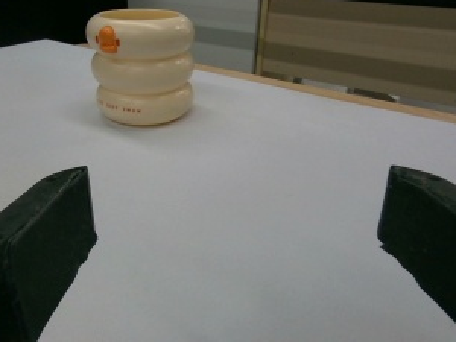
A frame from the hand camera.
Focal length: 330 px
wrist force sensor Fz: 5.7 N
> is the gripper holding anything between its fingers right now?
No, the space between the fingers is empty.
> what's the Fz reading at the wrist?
The wrist Fz reading is 5.7 N.
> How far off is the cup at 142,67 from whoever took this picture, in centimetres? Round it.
30 centimetres
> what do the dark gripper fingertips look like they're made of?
Black rubber or foam, by the look
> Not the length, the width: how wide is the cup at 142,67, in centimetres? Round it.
10 centimetres
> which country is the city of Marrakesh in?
Morocco
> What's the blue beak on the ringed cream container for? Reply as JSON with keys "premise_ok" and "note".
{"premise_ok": false, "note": "The beak is orange, not blue; it looks like part of a decorative duck face."}
